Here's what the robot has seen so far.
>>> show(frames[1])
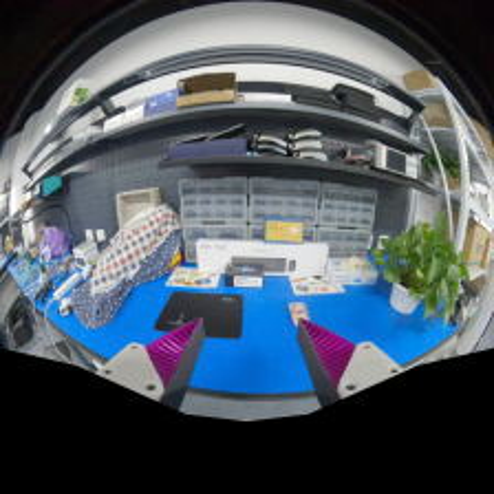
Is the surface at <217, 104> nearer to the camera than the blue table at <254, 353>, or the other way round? the blue table at <254, 353>
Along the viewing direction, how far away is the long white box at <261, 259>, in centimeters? ~77.2 cm
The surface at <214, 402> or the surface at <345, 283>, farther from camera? the surface at <214, 402>
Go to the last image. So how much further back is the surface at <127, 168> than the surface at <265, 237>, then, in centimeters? ~13.7 cm
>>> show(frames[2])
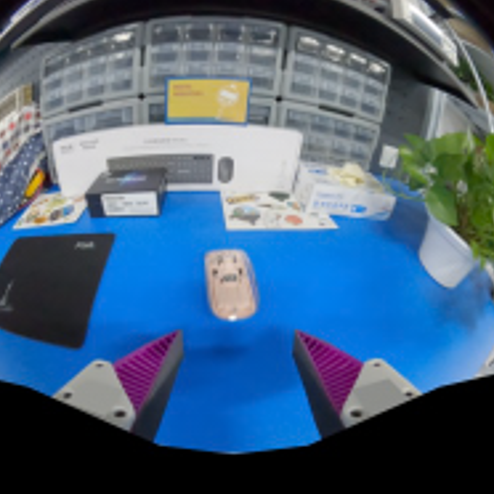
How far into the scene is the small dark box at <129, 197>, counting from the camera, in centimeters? ~35.5 cm
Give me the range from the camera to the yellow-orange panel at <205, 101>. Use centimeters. ~35.1 cm
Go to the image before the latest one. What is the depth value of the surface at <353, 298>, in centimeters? ~62.6 cm
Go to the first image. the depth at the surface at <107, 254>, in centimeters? ~62.7 cm
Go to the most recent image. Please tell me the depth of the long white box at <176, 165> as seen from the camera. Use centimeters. ~42.3 cm
